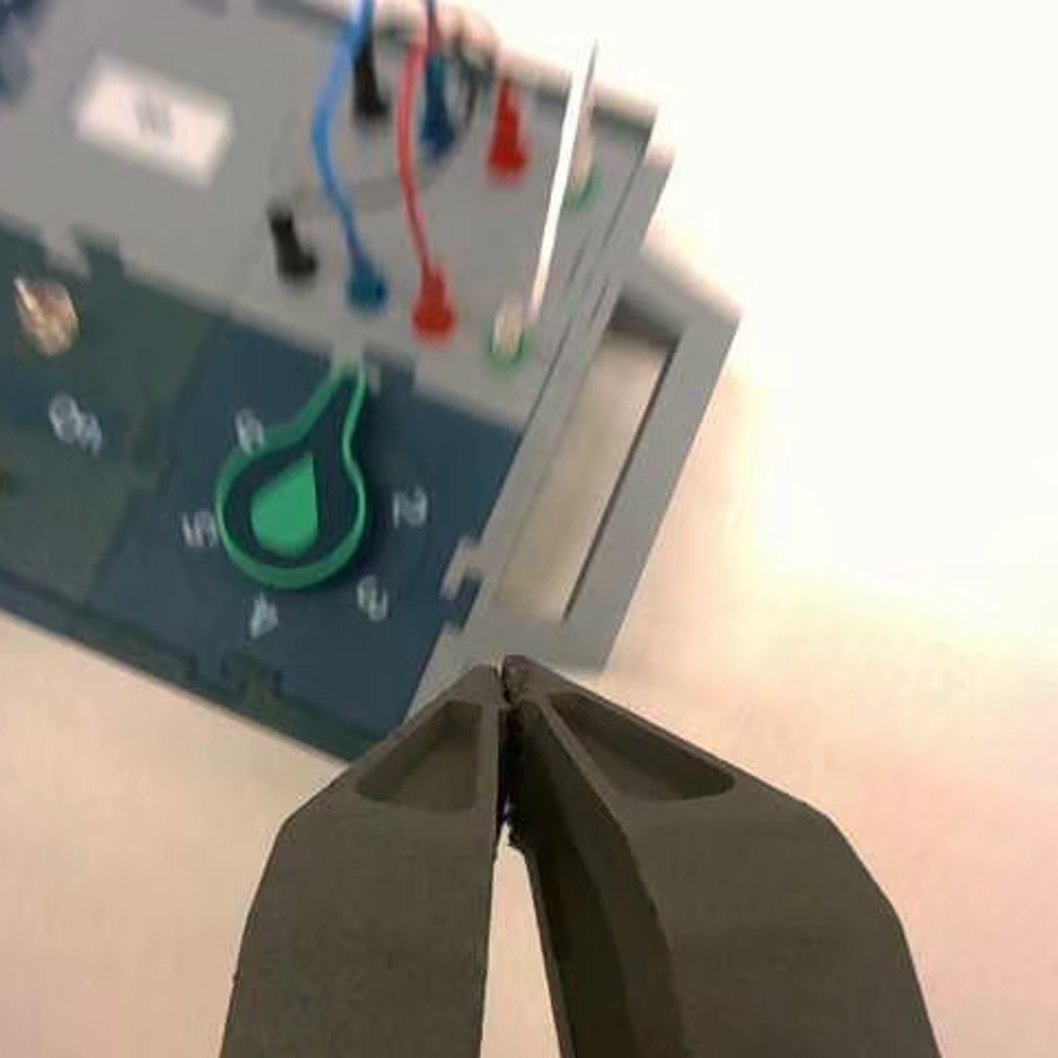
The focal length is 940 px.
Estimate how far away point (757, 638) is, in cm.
35.5
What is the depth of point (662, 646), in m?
0.356
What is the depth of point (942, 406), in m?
0.367
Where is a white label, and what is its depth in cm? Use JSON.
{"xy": [159, 122], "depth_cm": 29.8}
